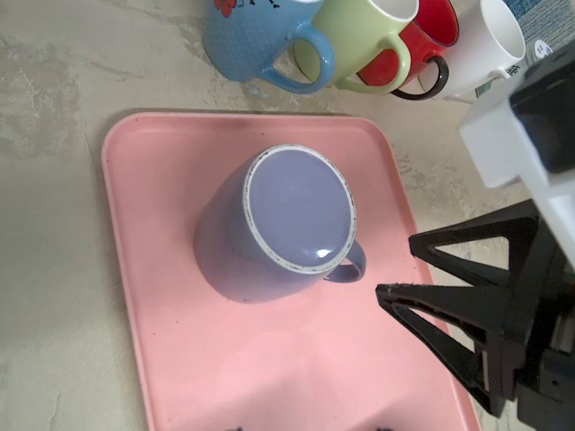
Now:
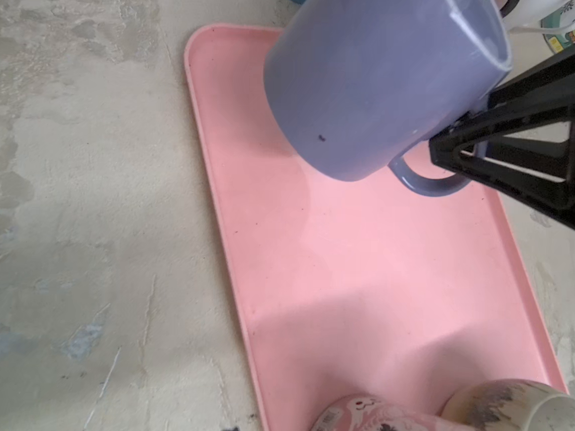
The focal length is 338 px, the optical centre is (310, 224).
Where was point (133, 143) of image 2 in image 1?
[39, 247]
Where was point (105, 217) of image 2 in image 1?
[1, 334]
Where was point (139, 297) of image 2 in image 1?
[37, 421]
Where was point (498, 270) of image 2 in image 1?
hidden
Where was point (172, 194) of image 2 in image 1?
[82, 299]
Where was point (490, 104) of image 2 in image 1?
moved
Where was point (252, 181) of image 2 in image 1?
[174, 276]
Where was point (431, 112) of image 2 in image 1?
moved
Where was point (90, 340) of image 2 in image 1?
out of view
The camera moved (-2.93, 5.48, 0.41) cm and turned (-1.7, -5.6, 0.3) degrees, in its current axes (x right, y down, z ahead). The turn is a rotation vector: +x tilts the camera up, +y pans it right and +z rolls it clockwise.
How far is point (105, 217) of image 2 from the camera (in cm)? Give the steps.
Same point in image 1: (1, 334)
Lens distortion: small, but non-square pixels can throw off triangulation
Estimated depth: about 19.4 cm
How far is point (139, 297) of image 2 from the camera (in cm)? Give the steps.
Same point in image 1: (37, 421)
Lens distortion: small, but non-square pixels can throw off triangulation
Estimated depth: about 19.1 cm
